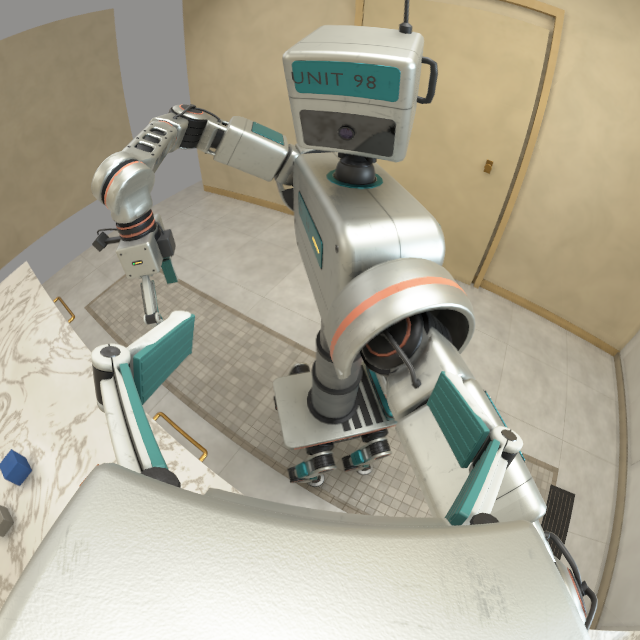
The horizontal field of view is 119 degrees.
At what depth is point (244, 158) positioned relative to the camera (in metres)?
0.647

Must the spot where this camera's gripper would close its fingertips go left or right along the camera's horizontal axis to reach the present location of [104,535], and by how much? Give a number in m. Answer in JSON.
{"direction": "left", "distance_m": 0.031}

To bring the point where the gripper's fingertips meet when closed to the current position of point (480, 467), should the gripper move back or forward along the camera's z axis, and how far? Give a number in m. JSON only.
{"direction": "back", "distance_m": 0.076}

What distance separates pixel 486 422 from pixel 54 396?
1.113m

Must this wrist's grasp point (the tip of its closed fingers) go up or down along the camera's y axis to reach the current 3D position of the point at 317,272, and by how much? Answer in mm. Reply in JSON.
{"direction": "up", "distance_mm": 111}

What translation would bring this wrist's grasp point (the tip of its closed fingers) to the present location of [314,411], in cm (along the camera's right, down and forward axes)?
(-1.9, 31.1, 92.6)

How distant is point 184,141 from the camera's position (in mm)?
568

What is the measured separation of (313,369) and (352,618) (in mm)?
955

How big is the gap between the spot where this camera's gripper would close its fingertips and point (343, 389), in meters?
0.787

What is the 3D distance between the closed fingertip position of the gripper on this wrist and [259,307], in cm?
210.2

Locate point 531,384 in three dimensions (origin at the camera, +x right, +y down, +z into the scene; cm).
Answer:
(150.6, 45.9, 180.5)

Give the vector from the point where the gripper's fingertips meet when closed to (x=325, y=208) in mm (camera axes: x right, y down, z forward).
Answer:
(10, -190, 268)

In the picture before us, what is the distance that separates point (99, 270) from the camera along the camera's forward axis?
2517 millimetres

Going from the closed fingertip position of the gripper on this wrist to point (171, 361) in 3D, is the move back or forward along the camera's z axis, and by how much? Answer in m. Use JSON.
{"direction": "back", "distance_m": 0.032}

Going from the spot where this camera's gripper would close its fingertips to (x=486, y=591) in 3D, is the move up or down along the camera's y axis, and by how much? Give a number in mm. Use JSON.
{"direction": "down", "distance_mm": 23}

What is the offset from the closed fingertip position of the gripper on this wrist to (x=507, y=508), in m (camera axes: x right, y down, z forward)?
(0.163, 0.138, 0.026)

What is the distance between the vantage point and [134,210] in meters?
0.368

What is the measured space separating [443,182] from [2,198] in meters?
5.170

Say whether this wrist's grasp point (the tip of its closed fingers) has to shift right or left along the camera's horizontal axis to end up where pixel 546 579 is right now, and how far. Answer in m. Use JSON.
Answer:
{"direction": "right", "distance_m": 0.046}

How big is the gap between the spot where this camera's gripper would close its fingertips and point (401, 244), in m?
0.286
